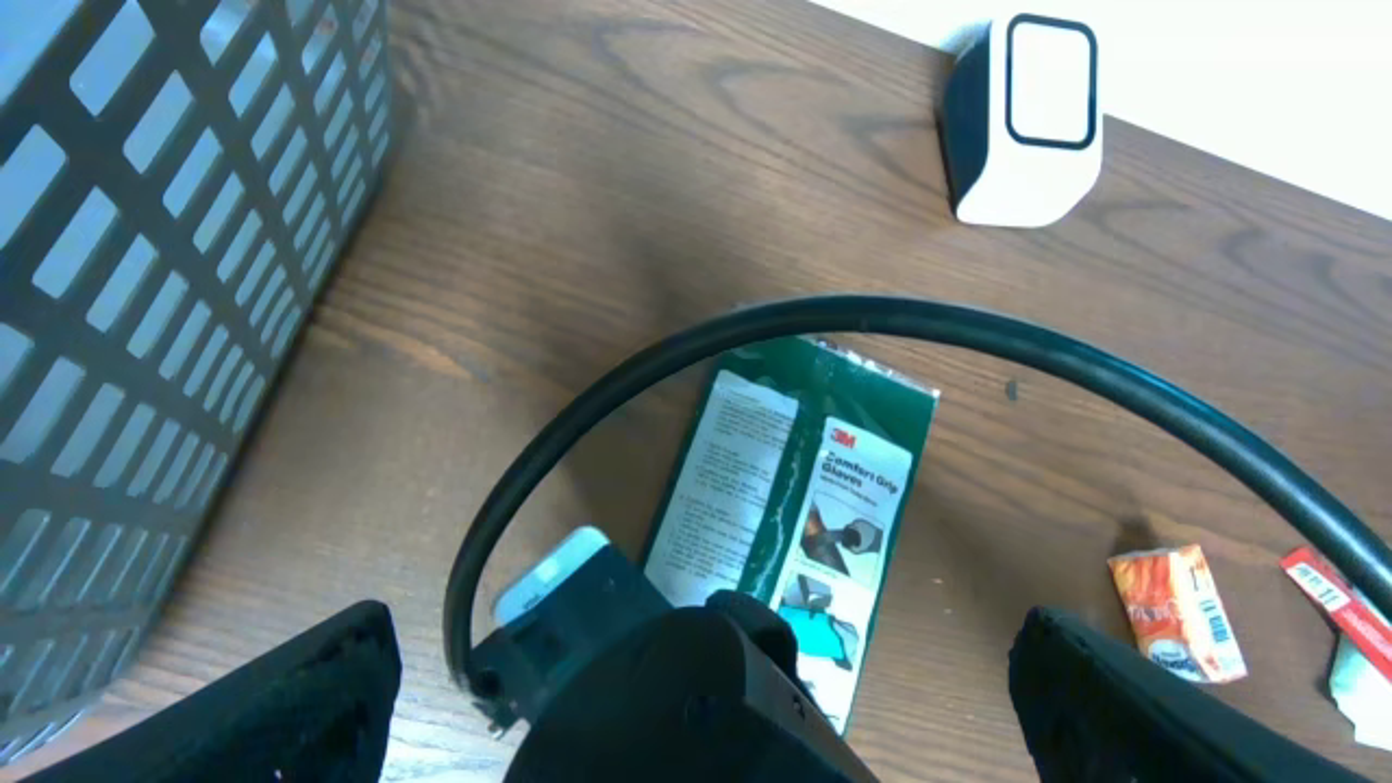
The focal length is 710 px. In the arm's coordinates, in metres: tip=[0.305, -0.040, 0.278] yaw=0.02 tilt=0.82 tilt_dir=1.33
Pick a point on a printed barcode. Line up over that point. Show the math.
Printed barcode: at (1210, 607)
Spot straight below the gripper: (639, 639)
Error right in the picture ≈ 0.372 m
Error up in the picture ≈ 0.017 m
Picture right, in the arm's axes = (cos(yaw), sin(yaw)) = (cos(0.02), sin(0.02)) = (1.000, 0.020)
Picture up, in the arm's axes = (-sin(yaw), cos(yaw)) = (-0.020, 1.000)
Move = error right · picture right + error up · picture up = 0.372 · (1.000, 0.020) + 0.017 · (-0.020, 1.000) = (0.372, 0.024) m
Goal = tip + move = (0.305, -0.040) + (0.372, 0.024) = (0.677, -0.016) m
Length of the move = √(0.372² + 0.024²) = 0.373 m
Lined up already (within 0.02 m)? 0.373 ≥ 0.02, so no
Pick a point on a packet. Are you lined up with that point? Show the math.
Packet: at (1162, 577)
Spot straight below the gripper: (639, 639)
Error right in the picture ≈ 0.350 m
Error up in the picture ≈ 0.034 m
Picture right, in the arm's axes = (cos(yaw), sin(yaw)) = (cos(0.02), sin(0.02)) = (1.000, 0.020)
Picture up, in the arm's axes = (-sin(yaw), cos(yaw)) = (-0.020, 1.000)
Move = error right · picture right + error up · picture up = 0.350 · (1.000, 0.020) + 0.034 · (-0.020, 1.000) = (0.349, 0.041) m
Goal = tip + move = (0.305, -0.040) + (0.349, 0.041) = (0.654, 0.001) m
Length of the move = √(0.349² + 0.041²) = 0.351 m
Lined up (within 0.02 m)? 0.351 ≥ 0.02, so no
